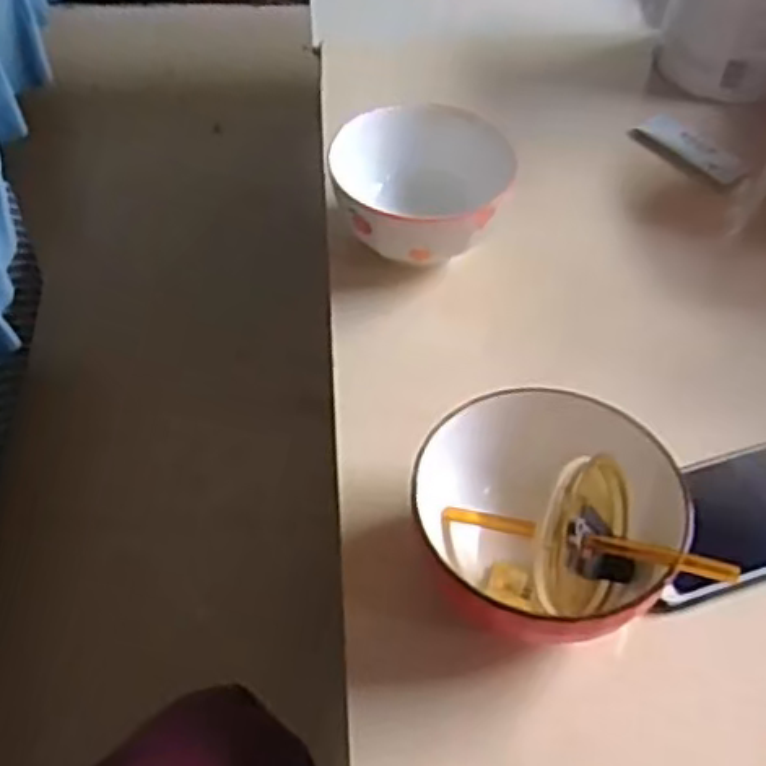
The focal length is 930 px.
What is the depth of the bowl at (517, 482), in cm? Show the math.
Edge pixels: (411, 513), (692, 513)
True size ≈ 14.4 cm
Size in pixels = 692 - 411 = 281 px
Depth = focal length * true size / size in pixels = 930 * 14.4 / 281 = 47.7 cm
